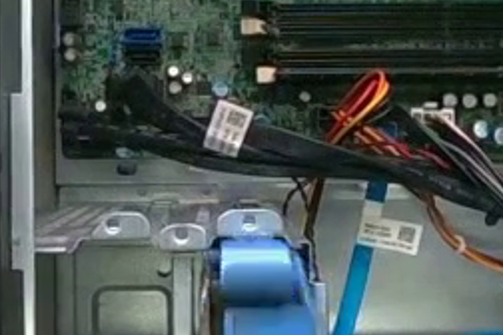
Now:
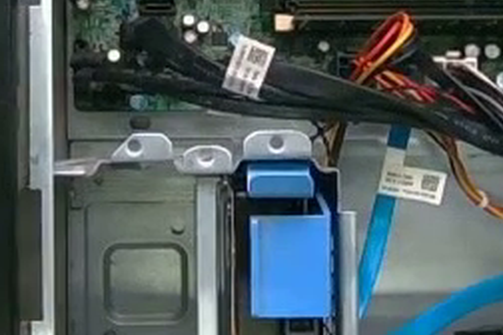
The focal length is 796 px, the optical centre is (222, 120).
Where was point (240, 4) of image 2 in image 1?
[224, 54]
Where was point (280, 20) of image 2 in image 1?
[262, 73]
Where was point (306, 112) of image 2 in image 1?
[285, 170]
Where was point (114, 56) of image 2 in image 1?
[101, 106]
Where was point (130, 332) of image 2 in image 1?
out of view
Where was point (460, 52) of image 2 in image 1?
[437, 103]
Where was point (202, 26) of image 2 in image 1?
[187, 77]
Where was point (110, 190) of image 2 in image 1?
hidden
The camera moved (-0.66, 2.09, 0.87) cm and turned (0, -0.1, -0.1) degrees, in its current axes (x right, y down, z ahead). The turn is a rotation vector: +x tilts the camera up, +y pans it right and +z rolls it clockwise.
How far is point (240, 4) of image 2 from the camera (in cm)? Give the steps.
In image 1: (224, 54)
Lens distortion: small
Corrected for the turn = (224, 54) rotated by (0, 0.1, 0.1) degrees = (226, 54)
Disparity in y = 54 − 4 = 50 px
Pixels from centre = 54 − 120 = -66 px
Depth = (focal length × move down − pixels from centre × move ahead) / disparity = (796 × 2.09 − (-66) × 0.87) / 50 = (1663.64 − (-57.42)) / 50 = 1721.06 / 50 = 34.4 cm
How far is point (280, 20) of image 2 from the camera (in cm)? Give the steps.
In image 1: (262, 73)
Lens distortion: small
Corrected for the turn = (262, 73) rotated by (0, 0.1, 0.1) degrees = (263, 73)
Disparity in y = 73 − 20 = 53 px
Pixels from centre = 73 − 120 = -47 px
Depth = (focal length × move down − pixels from centre × move ahead) / disparity = (796 × 2.09 − (-47) × 0.87) / 53 = (1663.64 − (-40.89)) / 53 = 1704.53 / 53 = 32.2 cm
